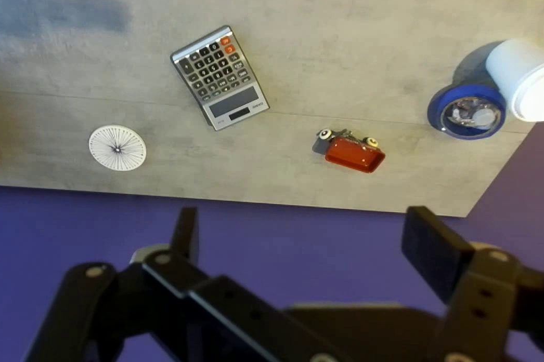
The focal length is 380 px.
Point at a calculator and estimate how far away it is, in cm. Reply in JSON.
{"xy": [212, 65], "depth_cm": 58.1}
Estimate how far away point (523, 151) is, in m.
0.848
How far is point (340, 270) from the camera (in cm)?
73.9
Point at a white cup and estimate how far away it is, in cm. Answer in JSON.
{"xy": [521, 65], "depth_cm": 51.4}
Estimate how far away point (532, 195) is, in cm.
81.4
